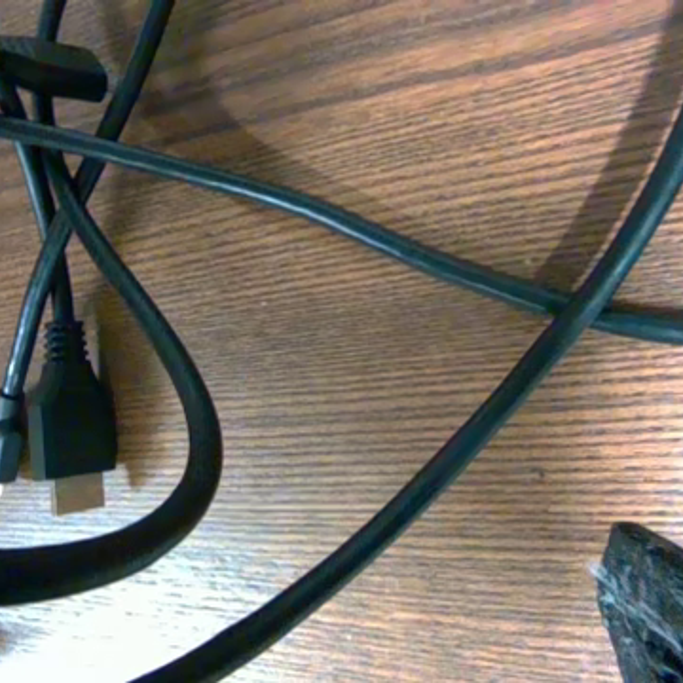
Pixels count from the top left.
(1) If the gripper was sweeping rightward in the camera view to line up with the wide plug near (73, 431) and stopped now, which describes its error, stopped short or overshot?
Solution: overshot
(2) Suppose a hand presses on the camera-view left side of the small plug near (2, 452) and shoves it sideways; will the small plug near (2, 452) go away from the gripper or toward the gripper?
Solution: toward the gripper
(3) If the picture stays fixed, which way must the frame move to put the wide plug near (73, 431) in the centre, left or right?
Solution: left
